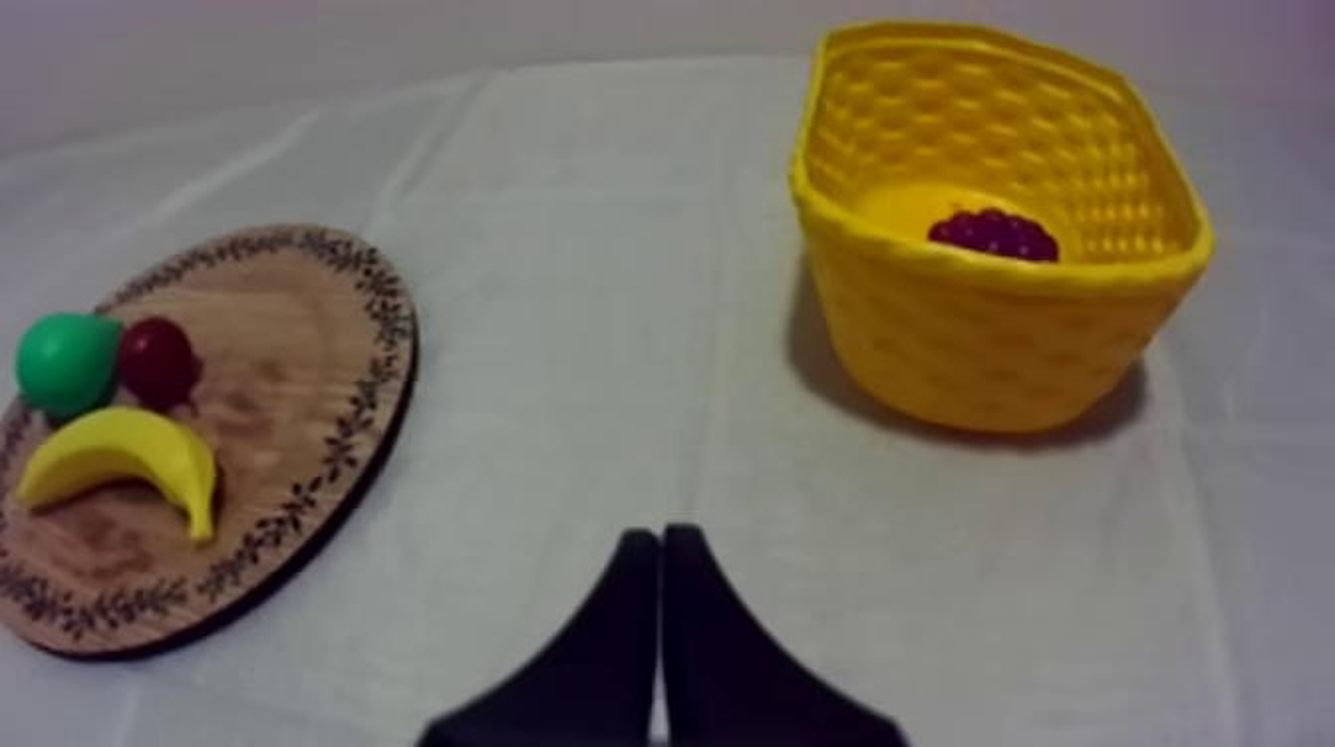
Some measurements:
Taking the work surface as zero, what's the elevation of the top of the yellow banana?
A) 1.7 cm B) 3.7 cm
B
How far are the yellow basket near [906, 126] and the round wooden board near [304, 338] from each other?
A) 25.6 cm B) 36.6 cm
B
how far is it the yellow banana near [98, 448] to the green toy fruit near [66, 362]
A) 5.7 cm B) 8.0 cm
B
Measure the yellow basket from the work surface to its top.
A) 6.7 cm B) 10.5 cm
B
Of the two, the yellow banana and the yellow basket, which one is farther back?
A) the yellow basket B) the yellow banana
A
